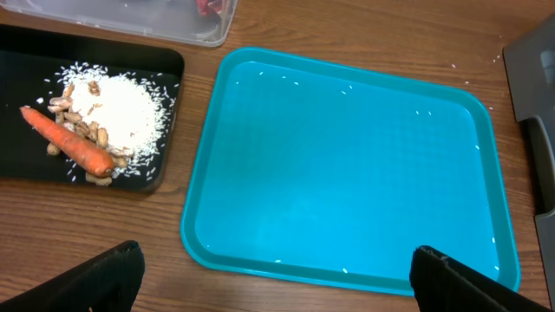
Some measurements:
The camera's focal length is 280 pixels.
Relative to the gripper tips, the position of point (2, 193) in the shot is higher.
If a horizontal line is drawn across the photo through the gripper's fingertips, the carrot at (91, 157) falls above it.
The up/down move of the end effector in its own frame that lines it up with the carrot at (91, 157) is 6 cm down.
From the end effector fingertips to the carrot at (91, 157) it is 28 cm.
